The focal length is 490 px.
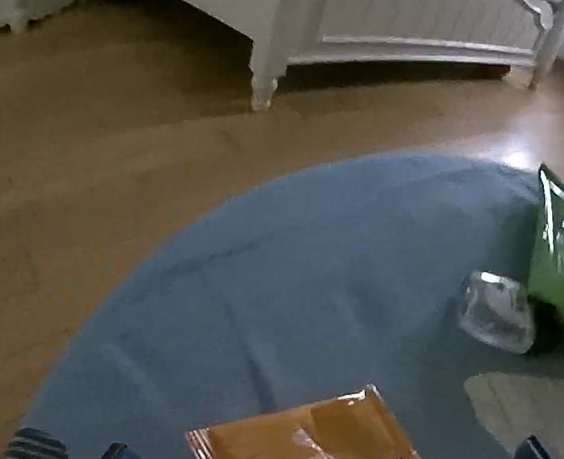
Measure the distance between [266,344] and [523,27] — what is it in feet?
8.051

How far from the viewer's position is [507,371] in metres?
0.179

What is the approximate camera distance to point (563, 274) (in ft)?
0.688

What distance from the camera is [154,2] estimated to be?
6.912ft

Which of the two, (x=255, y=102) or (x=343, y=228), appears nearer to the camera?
(x=343, y=228)

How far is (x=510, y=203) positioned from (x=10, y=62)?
1848mm

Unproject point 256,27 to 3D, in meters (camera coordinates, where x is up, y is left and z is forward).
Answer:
(0.599, 0.084, 1.376)

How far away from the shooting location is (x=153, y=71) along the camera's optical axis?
158.7cm

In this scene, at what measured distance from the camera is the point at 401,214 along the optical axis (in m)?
0.235

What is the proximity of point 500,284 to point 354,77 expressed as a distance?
1.744m

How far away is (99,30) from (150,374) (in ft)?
6.736

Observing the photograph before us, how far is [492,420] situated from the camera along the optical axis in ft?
0.525

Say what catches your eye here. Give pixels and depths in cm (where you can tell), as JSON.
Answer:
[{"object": "wooden floor", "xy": [58, 161], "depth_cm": 116.6}, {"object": "blue cloth", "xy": [219, 323], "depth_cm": 16.8}, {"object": "clear plastic cup", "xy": [494, 311]}]

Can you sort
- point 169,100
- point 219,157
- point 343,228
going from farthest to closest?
1. point 169,100
2. point 219,157
3. point 343,228

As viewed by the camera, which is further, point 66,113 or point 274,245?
point 66,113

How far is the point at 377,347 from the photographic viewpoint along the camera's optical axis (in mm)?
175

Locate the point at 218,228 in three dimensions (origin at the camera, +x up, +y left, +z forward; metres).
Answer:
(0.001, 0.026, 0.201)

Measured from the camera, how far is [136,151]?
4.046 ft
